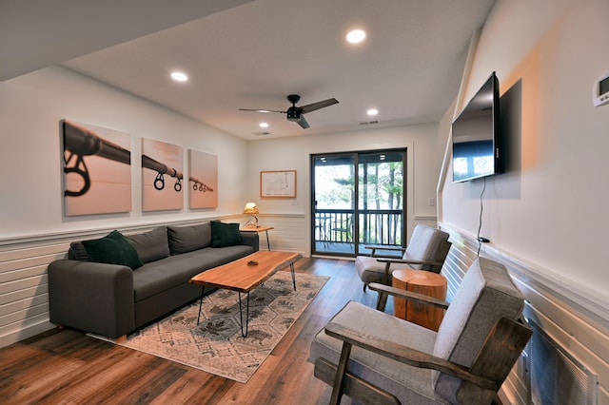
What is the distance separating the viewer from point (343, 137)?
4.89 meters

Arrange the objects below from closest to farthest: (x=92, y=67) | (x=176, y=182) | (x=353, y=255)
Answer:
(x=92, y=67)
(x=176, y=182)
(x=353, y=255)

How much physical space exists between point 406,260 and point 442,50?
6.65 ft

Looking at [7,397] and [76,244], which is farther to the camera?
[76,244]

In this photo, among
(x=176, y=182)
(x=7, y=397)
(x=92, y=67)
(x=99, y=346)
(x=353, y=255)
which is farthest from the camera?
(x=353, y=255)

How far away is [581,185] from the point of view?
3.06ft

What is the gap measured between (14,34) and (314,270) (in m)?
3.99

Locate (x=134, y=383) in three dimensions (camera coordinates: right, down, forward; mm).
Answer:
(-1135, 1211, 1619)

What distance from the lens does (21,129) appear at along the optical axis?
218 cm

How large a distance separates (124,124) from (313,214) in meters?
3.52

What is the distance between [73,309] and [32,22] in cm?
218

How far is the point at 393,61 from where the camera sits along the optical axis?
2.38 meters

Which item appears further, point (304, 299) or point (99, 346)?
point (304, 299)

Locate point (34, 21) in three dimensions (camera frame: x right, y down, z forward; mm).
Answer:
(-1581, -1062, 1420)

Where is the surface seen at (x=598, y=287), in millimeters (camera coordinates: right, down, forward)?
(1032, 299, 852)

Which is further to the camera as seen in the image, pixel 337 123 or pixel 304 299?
pixel 337 123

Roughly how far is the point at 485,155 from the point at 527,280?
815 millimetres

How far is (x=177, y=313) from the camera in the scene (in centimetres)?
259

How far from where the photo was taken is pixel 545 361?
108 cm

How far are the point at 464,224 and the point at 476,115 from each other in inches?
44.7

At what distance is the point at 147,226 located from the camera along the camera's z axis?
3.24m

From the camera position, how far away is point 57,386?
1594mm

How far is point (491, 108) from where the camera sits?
1.51 meters
